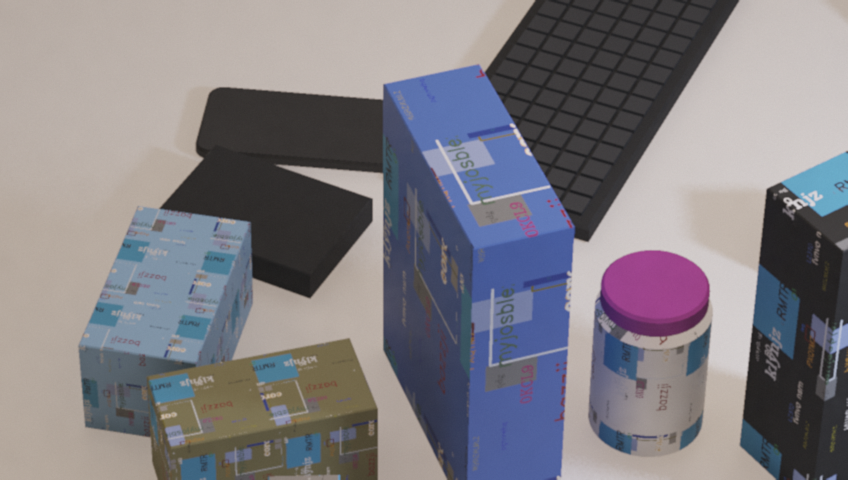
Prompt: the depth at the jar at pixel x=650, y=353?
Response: around 1.90 meters

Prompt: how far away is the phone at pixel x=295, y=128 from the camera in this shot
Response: around 2.19 meters

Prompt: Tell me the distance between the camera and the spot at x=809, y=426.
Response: around 1.90 meters

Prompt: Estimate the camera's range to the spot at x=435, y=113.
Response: around 1.87 meters

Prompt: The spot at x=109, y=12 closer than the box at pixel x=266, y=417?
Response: no

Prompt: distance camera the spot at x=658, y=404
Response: around 1.93 meters

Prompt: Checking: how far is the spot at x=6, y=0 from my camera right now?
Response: around 2.31 meters

